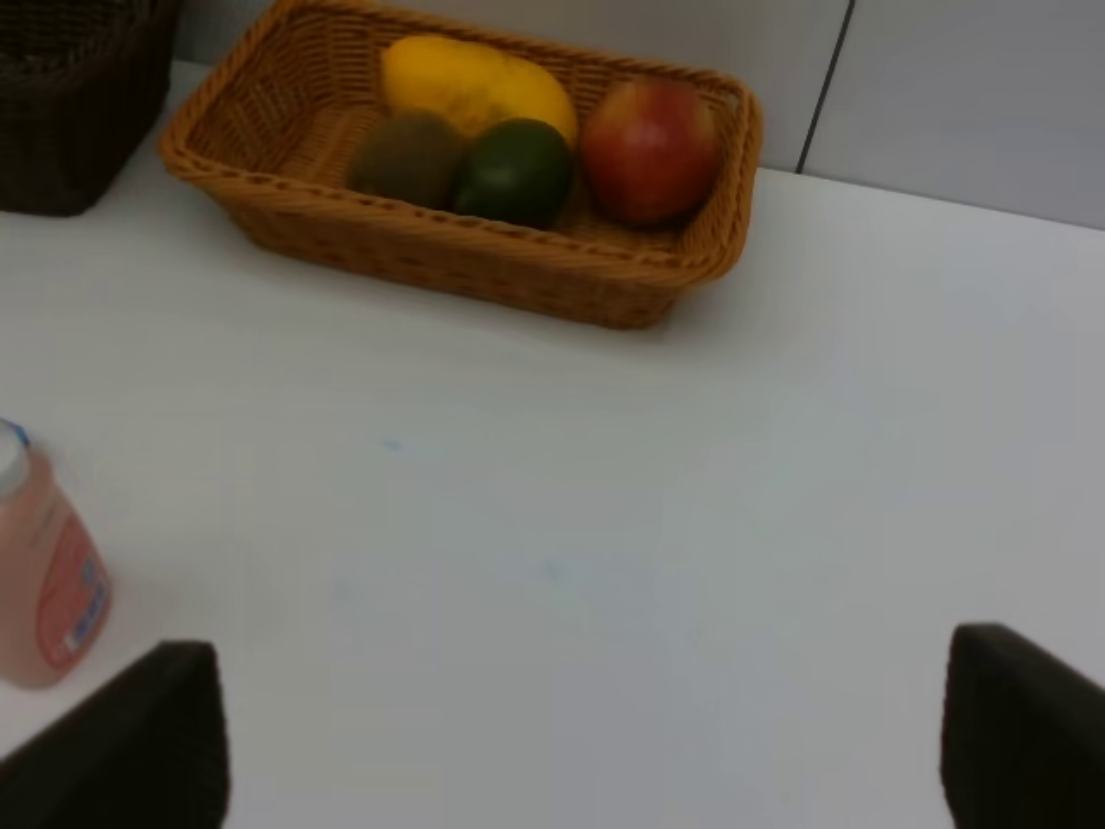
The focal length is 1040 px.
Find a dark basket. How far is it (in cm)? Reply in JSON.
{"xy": [69, 88], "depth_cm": 51.4}
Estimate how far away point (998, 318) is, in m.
0.602
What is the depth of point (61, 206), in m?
0.569
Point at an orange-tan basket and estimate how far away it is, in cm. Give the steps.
Position in the image: (520, 278)
Edge pixels: (183, 102), (750, 217)
Size in pixels = √((750 - 183)² + (217 - 102)²) = 579 px
Actual size ≈ 30.3 cm
Depth = focal length × actual size / size in pixels = 1040 × 30.3 / 579 = 54.4 cm
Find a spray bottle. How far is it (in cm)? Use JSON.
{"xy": [44, 579], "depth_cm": 36.0}
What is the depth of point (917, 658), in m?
0.441
